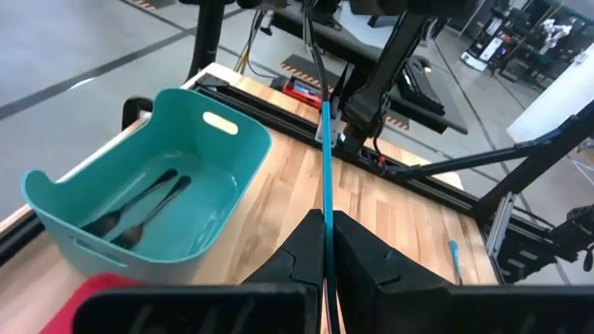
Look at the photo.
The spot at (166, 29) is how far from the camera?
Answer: 2720 millimetres.
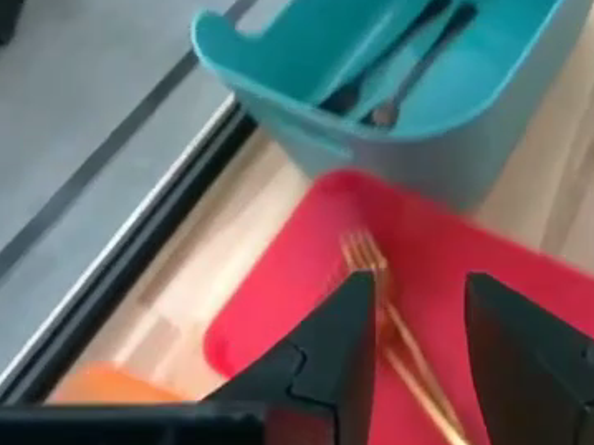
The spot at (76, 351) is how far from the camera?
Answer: 371 millimetres.
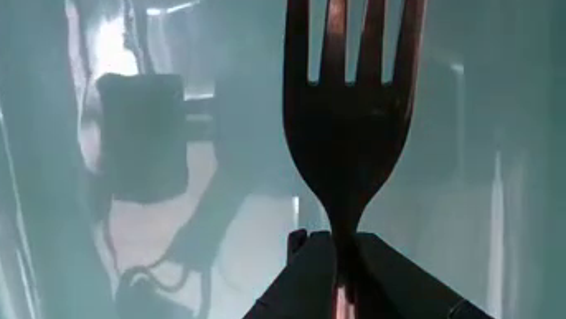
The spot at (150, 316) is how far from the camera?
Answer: 158 millimetres.
